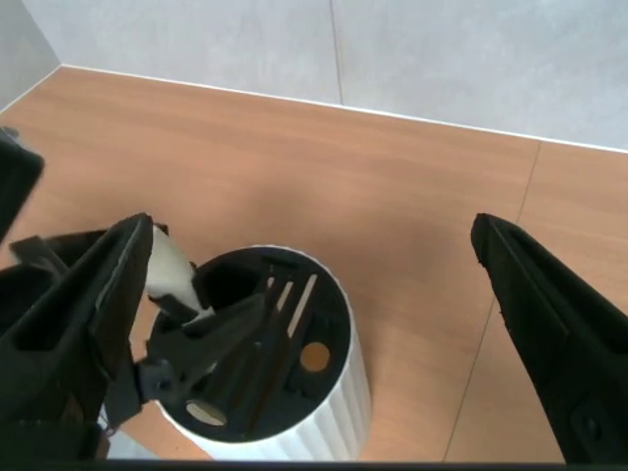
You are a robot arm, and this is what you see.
- Tell me the distance from the viewpoint to the point at <619, 90>.
- 540 mm
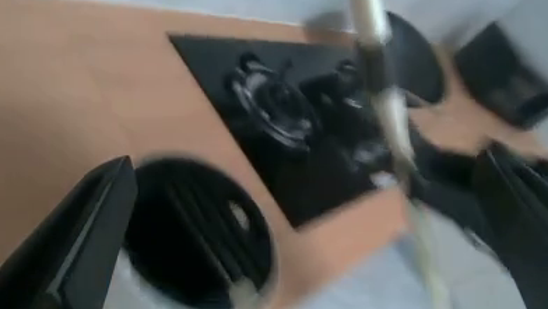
- Tell me the distance from the viewpoint to the point at <260, 90>.
- 836 mm
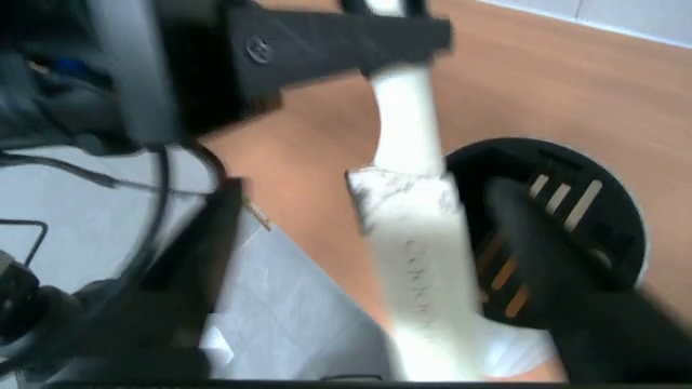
- Tell me the distance from the viewpoint to the point at <583, 168>.
- 245 mm
